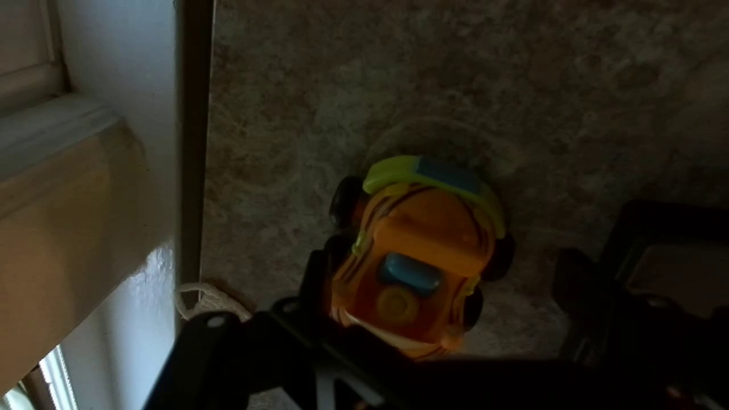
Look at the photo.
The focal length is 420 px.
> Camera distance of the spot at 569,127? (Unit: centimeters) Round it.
around 20 centimeters
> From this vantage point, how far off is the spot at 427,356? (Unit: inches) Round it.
around 8 inches
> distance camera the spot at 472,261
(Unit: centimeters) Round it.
around 17 centimeters
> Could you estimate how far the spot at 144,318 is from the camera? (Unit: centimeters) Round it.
around 43 centimeters
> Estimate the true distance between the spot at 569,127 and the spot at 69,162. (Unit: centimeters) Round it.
around 29 centimeters
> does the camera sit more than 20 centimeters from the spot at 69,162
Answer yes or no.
yes
